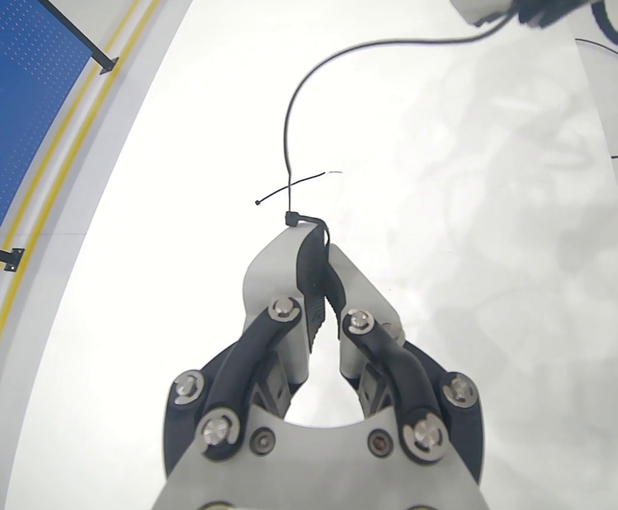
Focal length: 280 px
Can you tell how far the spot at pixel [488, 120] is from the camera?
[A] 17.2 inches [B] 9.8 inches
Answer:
B
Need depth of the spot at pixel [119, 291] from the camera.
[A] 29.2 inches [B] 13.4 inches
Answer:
B
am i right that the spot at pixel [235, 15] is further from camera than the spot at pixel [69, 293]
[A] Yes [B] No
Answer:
A
